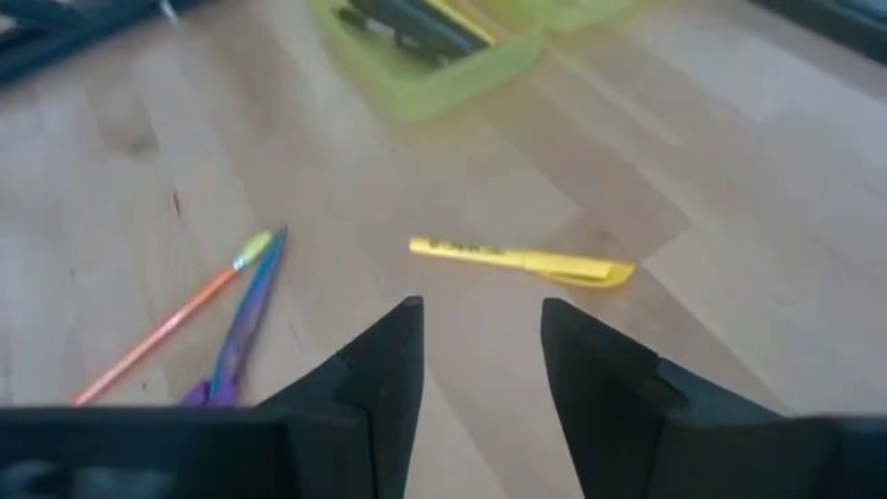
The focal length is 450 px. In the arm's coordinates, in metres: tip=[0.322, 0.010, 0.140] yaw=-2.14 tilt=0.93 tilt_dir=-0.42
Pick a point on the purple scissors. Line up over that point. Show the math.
Purple scissors: at (214, 394)
Spot straight below the gripper: (517, 434)
Error right in the picture: about -0.172 m
Error up in the picture: about 0.023 m
Picture right, in the arm's axes = (cos(yaw), sin(yaw)) = (cos(-2.14), sin(-2.14)) = (-0.539, -0.842)
Picture up, in the arm's axes = (-sin(yaw), cos(yaw)) = (0.842, -0.539)
Move = error right * picture right + error up * picture up = -0.172 * (-0.539, -0.842) + 0.023 * (0.842, -0.539) = (0.112, 0.132) m
New position = tip + move = (0.322, 0.010) + (0.112, 0.132) = (0.434, 0.142) m
Distance to move = sqrt(0.112^2 + 0.132^2) = 0.173 m
Lined up before the move (within 0.02 m)? 0.173 >= 0.02, so no
